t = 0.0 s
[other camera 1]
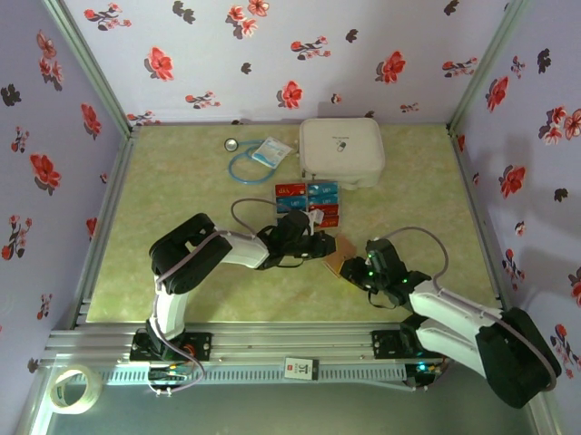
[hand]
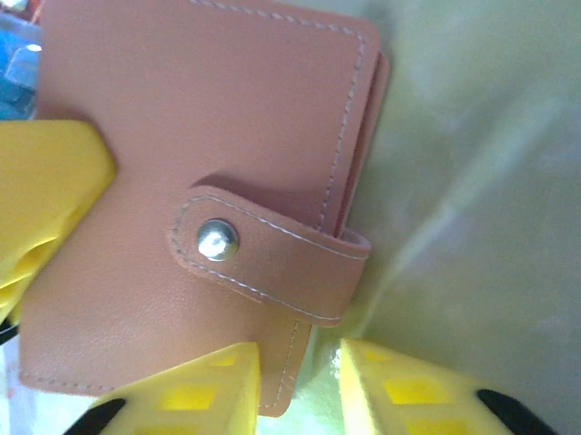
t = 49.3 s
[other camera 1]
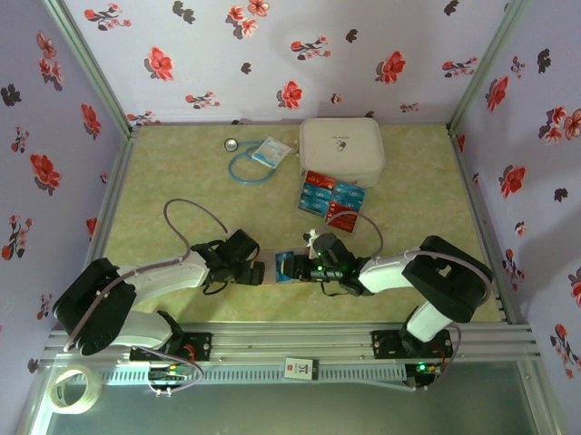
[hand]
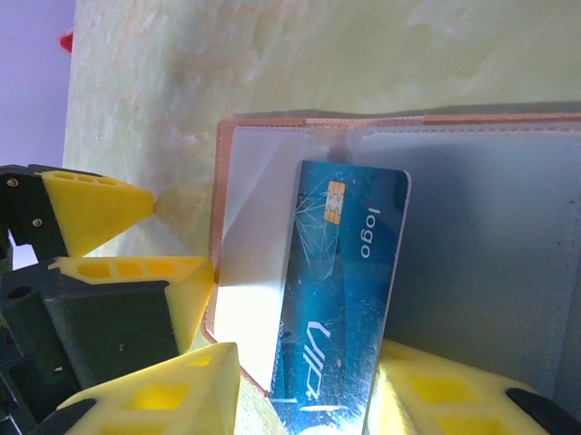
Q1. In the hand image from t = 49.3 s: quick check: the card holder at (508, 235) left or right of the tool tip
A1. right

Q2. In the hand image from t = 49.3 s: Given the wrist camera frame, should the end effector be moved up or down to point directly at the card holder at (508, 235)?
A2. up

